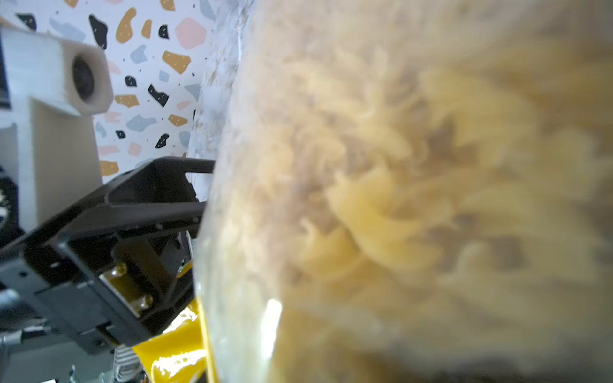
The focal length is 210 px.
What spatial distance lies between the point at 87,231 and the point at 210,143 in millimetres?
292

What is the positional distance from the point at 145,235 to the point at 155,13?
539 millimetres

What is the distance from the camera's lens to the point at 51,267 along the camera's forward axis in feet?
0.29

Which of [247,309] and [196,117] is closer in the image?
[247,309]

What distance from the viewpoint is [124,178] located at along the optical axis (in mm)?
137

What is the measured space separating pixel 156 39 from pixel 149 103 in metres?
0.13

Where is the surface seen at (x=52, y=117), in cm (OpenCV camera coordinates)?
(-11.8, -3.2, 10.1)

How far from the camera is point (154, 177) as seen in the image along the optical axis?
0.535 feet

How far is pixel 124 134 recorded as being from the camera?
19.71 inches

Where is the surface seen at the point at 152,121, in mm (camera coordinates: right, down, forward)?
(-359, -154, 514)

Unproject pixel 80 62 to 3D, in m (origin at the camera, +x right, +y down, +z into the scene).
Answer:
(-0.113, -0.061, 0.109)

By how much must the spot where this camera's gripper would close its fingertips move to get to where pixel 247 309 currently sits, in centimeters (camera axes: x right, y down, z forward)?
(-1.5, -1.8, -3.1)

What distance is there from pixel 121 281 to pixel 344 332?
0.10m

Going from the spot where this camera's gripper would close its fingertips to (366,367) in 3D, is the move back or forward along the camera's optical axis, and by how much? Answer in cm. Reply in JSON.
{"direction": "back", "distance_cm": 3.5}

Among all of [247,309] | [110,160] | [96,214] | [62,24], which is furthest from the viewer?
[110,160]

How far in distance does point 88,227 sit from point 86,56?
8.8cm

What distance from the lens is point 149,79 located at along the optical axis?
47.6cm

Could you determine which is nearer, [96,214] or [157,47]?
[96,214]

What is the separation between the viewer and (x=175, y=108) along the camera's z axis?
0.52 meters

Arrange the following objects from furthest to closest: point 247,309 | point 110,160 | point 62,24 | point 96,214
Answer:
point 110,160 → point 62,24 → point 96,214 → point 247,309

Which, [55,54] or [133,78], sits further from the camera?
[133,78]

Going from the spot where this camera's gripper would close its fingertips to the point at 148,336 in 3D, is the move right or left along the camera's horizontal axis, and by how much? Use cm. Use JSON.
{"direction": "left", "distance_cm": 7.8}

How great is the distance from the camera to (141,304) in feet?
0.34

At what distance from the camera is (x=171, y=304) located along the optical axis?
11.2 cm

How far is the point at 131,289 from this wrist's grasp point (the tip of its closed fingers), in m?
0.08

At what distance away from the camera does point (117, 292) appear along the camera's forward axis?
0.09m

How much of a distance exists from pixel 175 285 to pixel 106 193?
0.06 m
